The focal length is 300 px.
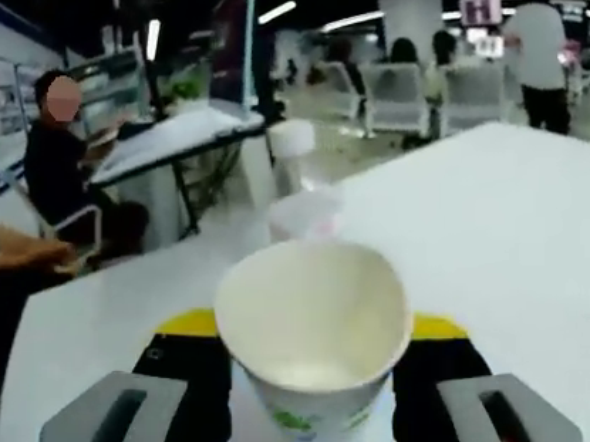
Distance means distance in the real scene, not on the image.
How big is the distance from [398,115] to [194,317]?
219.4cm

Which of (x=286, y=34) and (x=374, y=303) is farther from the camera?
(x=286, y=34)

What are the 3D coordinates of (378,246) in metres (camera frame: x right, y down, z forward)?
(0.101, 0.033, 0.357)

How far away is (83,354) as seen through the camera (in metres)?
0.25

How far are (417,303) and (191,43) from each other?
488.7 cm

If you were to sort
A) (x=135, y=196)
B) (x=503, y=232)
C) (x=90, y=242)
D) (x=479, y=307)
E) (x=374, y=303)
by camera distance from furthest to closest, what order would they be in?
(x=135, y=196), (x=90, y=242), (x=503, y=232), (x=479, y=307), (x=374, y=303)

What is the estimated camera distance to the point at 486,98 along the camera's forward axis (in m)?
1.56

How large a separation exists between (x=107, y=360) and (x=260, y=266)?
26.5cm

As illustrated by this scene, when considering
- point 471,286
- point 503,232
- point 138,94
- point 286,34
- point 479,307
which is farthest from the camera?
point 286,34

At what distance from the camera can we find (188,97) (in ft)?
8.04

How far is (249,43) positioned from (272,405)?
0.41 m

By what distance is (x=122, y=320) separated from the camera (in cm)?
30.3

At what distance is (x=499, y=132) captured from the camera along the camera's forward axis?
635 mm

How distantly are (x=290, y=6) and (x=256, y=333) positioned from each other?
547.5cm

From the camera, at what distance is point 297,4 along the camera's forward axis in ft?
13.72

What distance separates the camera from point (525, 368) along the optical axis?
16.6cm

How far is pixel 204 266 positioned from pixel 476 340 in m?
0.33

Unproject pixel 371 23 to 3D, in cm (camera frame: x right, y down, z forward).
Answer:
(133.6, -342.1, 431.8)

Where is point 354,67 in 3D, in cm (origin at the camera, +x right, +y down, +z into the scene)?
(48.3, -123.7, 218.4)

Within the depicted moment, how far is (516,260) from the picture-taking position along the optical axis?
270mm

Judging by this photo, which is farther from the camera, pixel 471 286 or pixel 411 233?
pixel 411 233

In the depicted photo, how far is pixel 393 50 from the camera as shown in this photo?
5.953 feet

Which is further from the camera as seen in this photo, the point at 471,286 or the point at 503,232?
the point at 503,232
